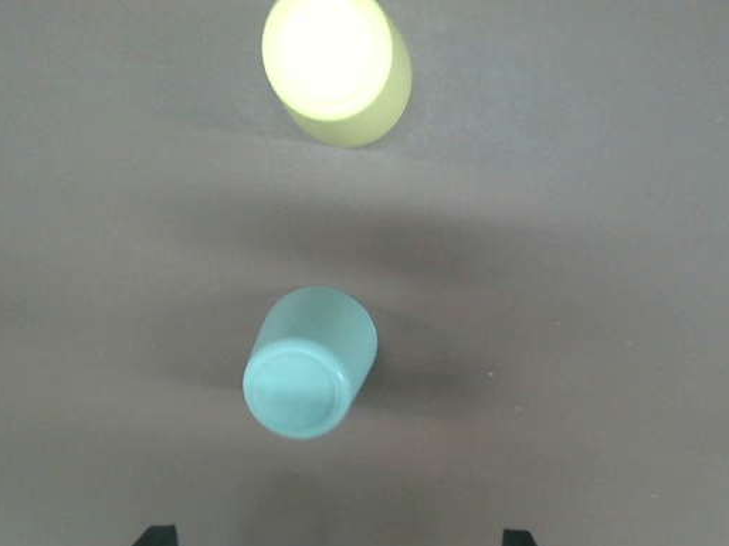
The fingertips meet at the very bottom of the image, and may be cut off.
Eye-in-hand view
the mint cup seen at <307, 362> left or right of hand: Left.
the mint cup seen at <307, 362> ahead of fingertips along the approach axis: 114 mm.
